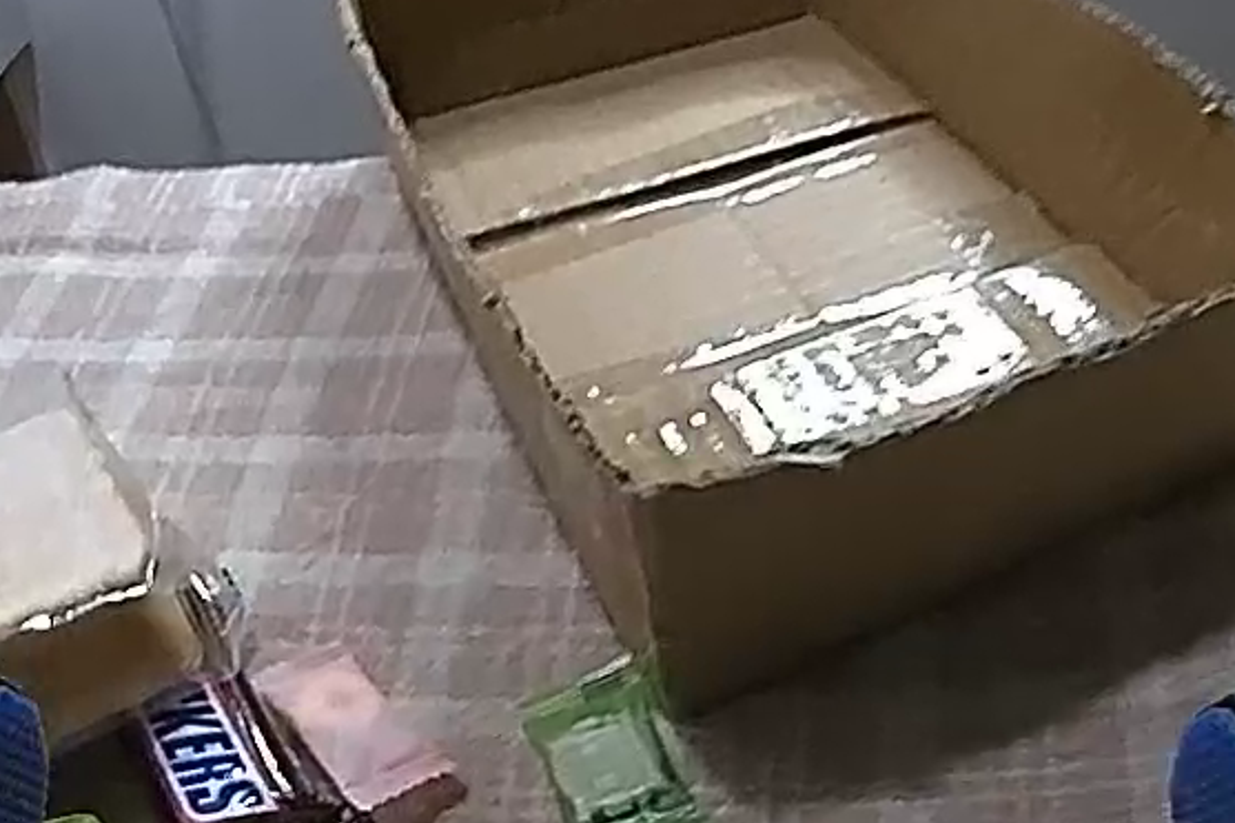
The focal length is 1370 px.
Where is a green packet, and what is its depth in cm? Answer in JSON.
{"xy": [608, 748], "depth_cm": 24.9}
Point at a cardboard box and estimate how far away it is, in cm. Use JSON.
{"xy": [854, 269], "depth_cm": 35.7}
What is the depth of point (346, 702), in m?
0.26
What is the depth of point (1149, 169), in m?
0.32
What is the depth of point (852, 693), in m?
0.26
